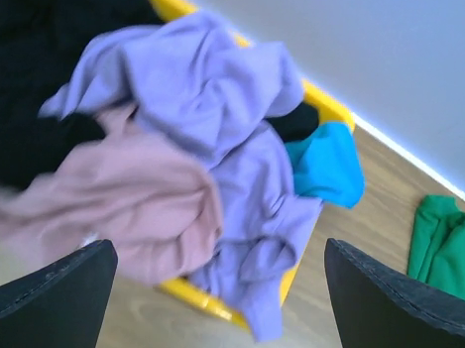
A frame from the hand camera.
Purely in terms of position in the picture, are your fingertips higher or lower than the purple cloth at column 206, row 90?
lower
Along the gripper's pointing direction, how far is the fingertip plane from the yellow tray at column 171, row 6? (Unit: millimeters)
about 294 millimeters
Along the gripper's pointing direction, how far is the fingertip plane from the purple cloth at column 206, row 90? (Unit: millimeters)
about 176 millimeters
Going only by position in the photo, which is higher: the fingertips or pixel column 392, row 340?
the fingertips
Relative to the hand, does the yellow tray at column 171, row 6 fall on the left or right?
left
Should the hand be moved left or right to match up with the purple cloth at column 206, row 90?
left
